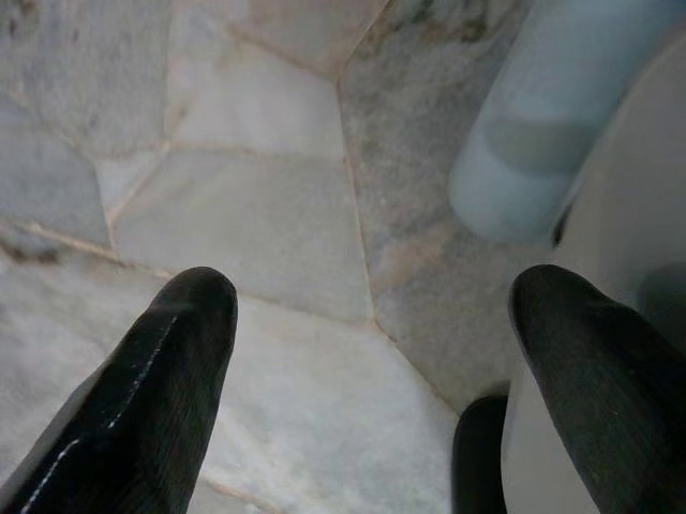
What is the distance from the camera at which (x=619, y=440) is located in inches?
2.49

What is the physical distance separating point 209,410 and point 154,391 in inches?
0.82

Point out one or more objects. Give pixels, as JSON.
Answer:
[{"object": "blue chair leg", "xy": [540, 140]}]

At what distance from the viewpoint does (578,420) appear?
74 mm

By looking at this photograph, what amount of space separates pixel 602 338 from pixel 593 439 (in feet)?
0.05

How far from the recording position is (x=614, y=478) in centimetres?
6.6

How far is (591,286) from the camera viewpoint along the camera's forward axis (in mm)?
91

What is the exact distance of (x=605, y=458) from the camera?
6.7cm

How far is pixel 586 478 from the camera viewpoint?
7.3cm

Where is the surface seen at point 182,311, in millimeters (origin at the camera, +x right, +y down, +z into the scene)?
(-28, 9, 74)

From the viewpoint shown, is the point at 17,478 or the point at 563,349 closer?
the point at 17,478

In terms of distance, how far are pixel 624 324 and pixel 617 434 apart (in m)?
0.02

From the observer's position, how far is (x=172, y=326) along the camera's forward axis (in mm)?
70

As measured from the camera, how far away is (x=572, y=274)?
0.09 metres

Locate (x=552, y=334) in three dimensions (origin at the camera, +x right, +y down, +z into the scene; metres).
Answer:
(0.040, 0.015, 0.083)
